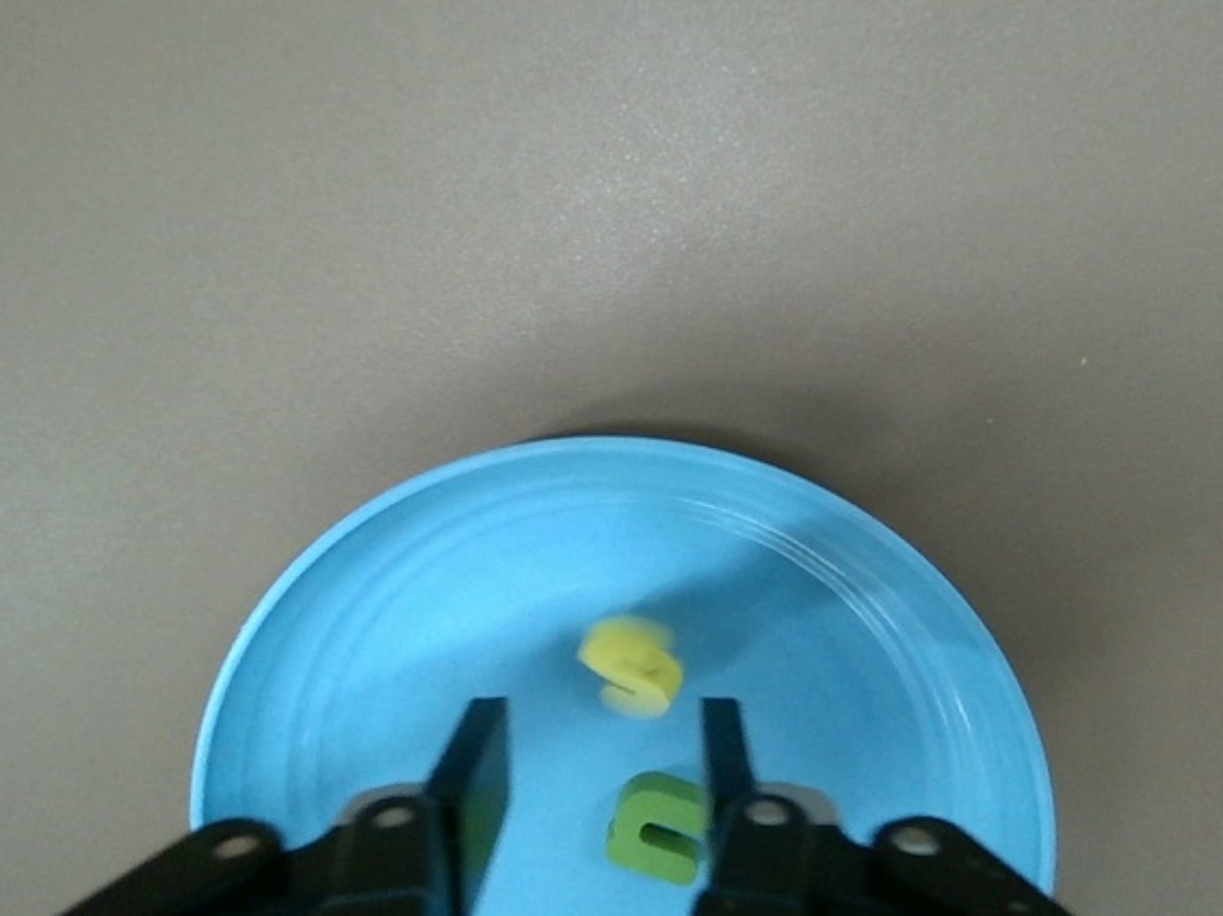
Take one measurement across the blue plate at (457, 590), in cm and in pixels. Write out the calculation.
Physical size ≈ 18.1 cm
Edge pixels: (215, 687), (1018, 687)
Size in the image = 1018 - 215 = 803 px
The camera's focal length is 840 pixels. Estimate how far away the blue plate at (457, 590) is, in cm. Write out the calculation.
Depth = focal length * physical size / size in the image = 840 * 18.1 / 803 = 18.9 cm
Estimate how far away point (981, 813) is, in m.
0.197
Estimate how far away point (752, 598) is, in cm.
19.9
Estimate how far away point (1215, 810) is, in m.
0.209
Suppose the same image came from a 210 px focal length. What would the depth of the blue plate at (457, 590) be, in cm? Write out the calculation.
Depth = focal length * physical size / size in the image = 210 * 18.1 / 803 = 4.7 cm
